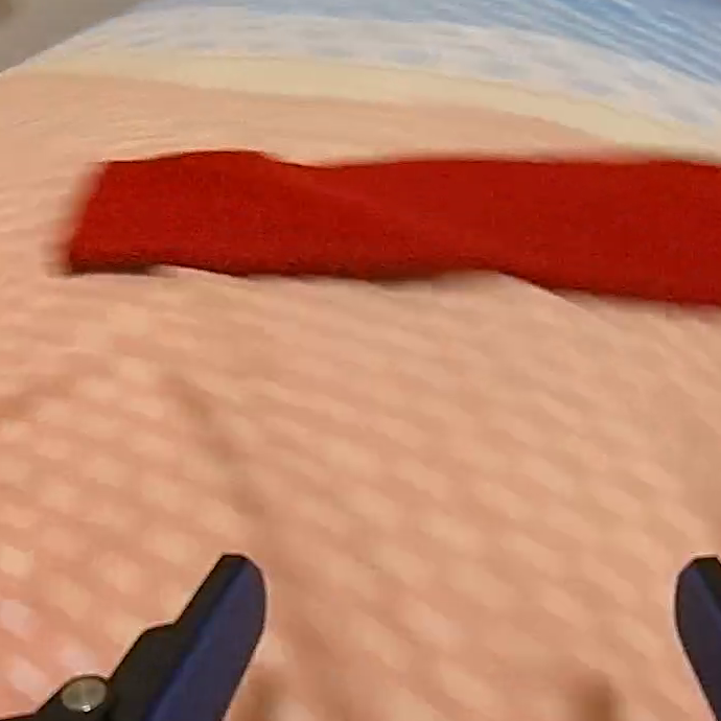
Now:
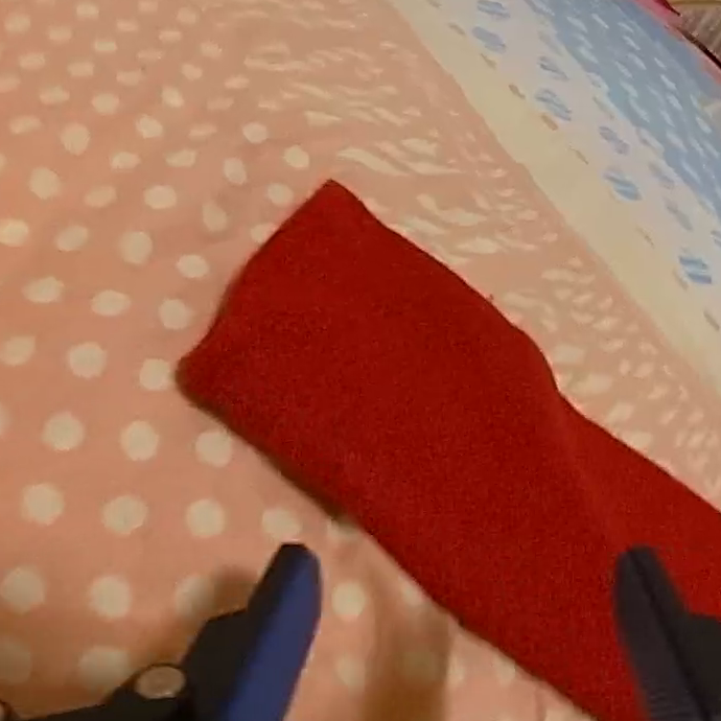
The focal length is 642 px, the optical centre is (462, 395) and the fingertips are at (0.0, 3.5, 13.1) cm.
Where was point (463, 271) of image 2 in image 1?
[197, 149]
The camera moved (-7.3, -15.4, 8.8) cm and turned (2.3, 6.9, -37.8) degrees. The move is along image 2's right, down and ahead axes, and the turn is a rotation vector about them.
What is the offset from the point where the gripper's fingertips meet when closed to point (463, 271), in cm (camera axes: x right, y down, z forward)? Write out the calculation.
In image 1: (197, 149)
Lens distortion: too large to triangulate
Estimated depth: about 23.2 cm
Right of the camera = (x - centre x) * depth / focal length = (463 - 462) * 23.2 / 642 = 0.0 cm
Down from the camera = (y - centre y) * depth / focal length = (271 - 395) * 23.2 / 642 = -4.5 cm
From the fingertips = (right, down, depth) - fingertips = (0.0, -4.5, 23.2) - (0.0, 3.5, 13.1) = (0.0, -8.0, 10.1) cm
Between the fingers? no
